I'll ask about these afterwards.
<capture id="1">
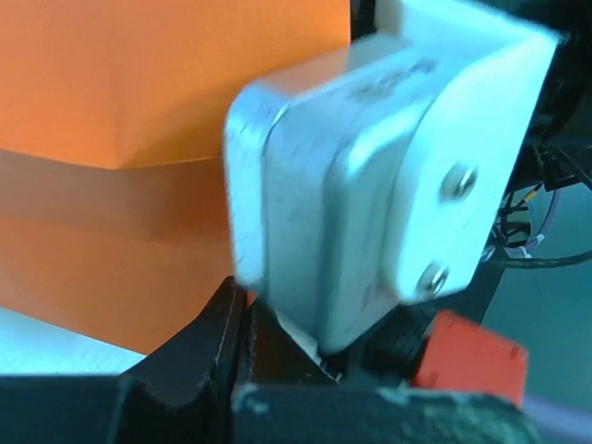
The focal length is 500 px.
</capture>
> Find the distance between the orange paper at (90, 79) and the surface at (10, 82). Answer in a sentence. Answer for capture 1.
I get 19 mm.
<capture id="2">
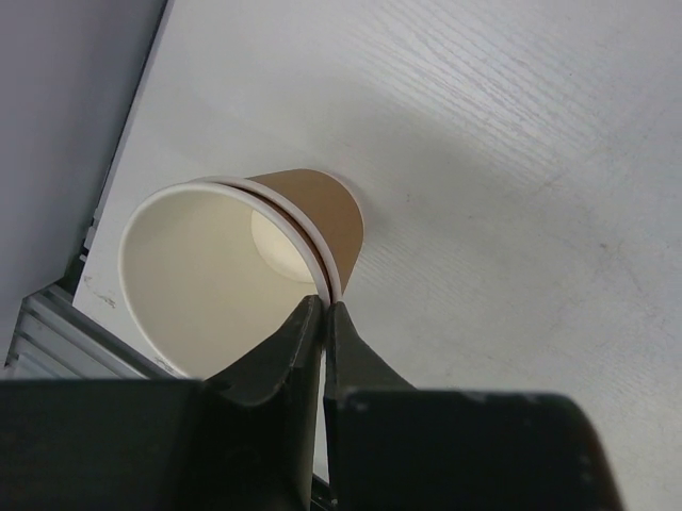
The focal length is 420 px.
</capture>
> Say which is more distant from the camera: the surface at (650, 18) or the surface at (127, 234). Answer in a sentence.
The surface at (650, 18) is the farther one.
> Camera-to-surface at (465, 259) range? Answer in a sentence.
The camera is 259 mm from the surface at (465, 259).
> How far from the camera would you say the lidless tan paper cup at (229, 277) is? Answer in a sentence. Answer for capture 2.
It's 204 mm away.
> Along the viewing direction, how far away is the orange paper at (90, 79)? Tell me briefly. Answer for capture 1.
97 mm, roughly.
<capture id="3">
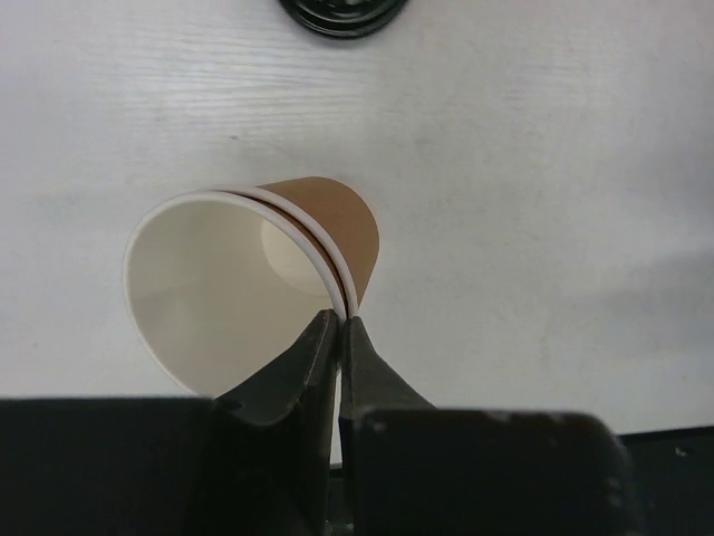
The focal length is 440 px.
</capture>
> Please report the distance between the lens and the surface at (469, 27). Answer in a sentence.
The surface at (469, 27) sits about 283 mm away.
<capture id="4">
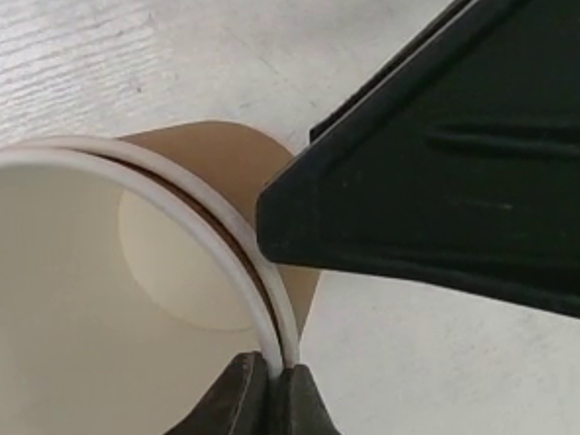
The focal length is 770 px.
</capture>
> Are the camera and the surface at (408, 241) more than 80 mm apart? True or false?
True
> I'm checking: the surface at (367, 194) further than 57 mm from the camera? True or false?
True
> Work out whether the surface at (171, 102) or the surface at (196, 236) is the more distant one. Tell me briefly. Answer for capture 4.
Probably the surface at (171, 102).
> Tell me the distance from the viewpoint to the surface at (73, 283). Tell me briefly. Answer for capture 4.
193 mm or so.
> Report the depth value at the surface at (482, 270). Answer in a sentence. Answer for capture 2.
That's 259 mm.
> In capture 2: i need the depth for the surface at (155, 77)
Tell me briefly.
Around 274 mm.
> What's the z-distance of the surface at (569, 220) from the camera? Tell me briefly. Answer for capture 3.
About 335 mm.
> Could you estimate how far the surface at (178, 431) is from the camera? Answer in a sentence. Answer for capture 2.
I'd estimate 31 mm.
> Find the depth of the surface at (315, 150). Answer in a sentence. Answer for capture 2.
It's roughly 262 mm from the lens.
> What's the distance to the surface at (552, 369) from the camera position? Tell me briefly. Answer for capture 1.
About 550 mm from the camera.
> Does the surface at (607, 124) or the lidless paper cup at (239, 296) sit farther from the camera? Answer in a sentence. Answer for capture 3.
The surface at (607, 124), it's more distant.
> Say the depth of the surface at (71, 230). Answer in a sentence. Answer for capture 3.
Its depth is about 288 mm.
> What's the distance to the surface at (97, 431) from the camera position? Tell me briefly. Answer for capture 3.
Roughly 32 mm from the viewpoint.
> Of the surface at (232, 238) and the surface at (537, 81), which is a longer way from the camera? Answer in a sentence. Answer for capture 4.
The surface at (232, 238) is deeper.
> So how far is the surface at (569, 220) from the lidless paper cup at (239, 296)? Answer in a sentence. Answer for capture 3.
I'd say 260 mm.
